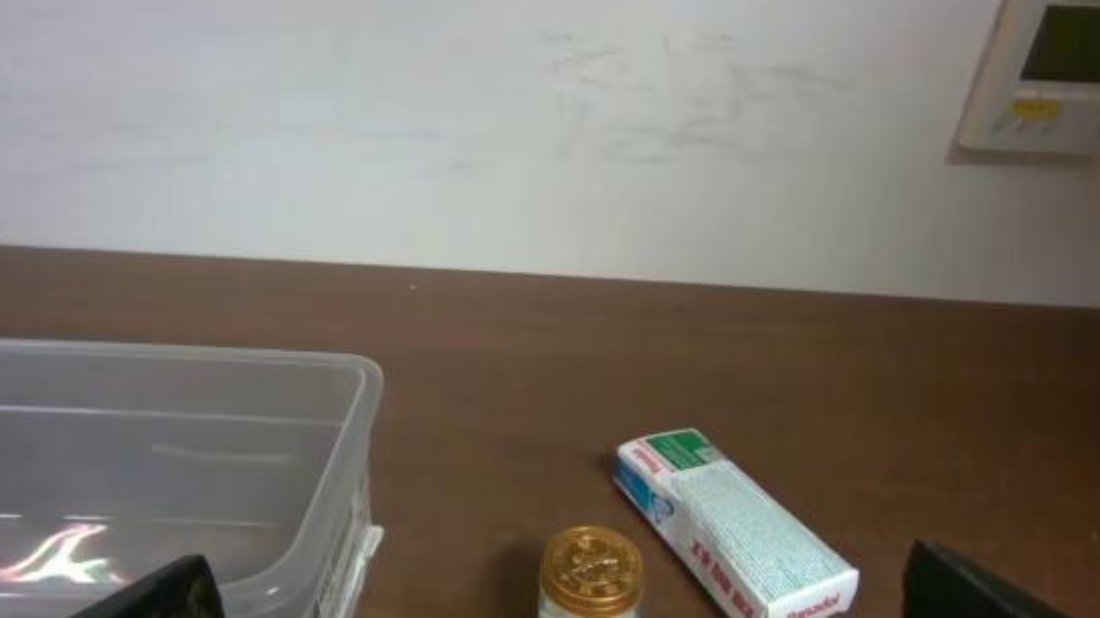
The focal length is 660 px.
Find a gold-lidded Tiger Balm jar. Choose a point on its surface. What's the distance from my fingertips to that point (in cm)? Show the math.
Where the fingertips would meet: at (532, 592), depth ≈ 9.5 cm
Gold-lidded Tiger Balm jar: at (591, 568), depth ≈ 25.1 cm
Forward = object depth - fingertip depth = 25.1 - 9.5 = 15.6 cm
Right of the fingertips ≈ 2.2 cm
Down from the fingertips ≈ 4.8 cm
Distance = sqrt(forward^2 + right^2 + down^2) = sqrt(15.6^2 + 2.2^2 + 4.8^2) = 16.5 cm
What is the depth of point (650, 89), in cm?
53.9
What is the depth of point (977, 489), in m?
0.383
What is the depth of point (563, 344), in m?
0.513
